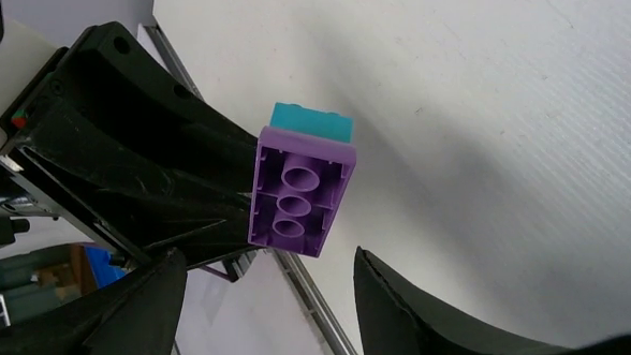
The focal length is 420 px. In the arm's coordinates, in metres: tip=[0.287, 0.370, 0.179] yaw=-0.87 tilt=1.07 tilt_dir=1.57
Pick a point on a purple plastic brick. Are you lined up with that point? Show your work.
Purple plastic brick: at (303, 171)
Spot straight below the gripper: (506, 195)
Offset right in the picture ≈ 0.002 m
Offset up in the picture ≈ 0.029 m
Picture right, in the arm's axes = (cos(yaw), sin(yaw)) = (cos(-0.87), sin(-0.87)) = (0.645, -0.764)
Picture up, in the arm's axes = (-sin(yaw), cos(yaw)) = (0.764, 0.645)
Move = offset right × picture right + offset up × picture up = 0.002 × (0.645, -0.764) + 0.029 × (0.764, 0.645) = (0.023, 0.017) m
New position = tip + move = (0.287, 0.370) + (0.023, 0.017) = (0.310, 0.387) m
Distance to move = √(0.023² + 0.017²) = 0.029 m
Lined up (within 0.02 m)? 0.029 ≥ 0.02, so no
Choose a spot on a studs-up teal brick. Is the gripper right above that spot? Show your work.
Studs-up teal brick: at (291, 117)
Spot straight below the gripper: (506, 195)
Offset right in the picture ≈ -0.016 m
Offset up in the picture ≈ 0.046 m
Picture right, in the arm's axes = (cos(yaw), sin(yaw)) = (cos(-0.87), sin(-0.87)) = (0.645, -0.764)
Picture up, in the arm's axes = (-sin(yaw), cos(yaw)) = (0.764, 0.645)
Move = offset right × picture right + offset up × picture up = -0.016 × (0.645, -0.764) + 0.046 × (0.764, 0.645) = (0.025, 0.042) m
New position = tip + move = (0.287, 0.370) + (0.025, 0.042) = (0.312, 0.412) m
Distance to move = √(0.025² + 0.042²) = 0.049 m
Lined up (within 0.02 m)? 0.049 ≥ 0.02, so no
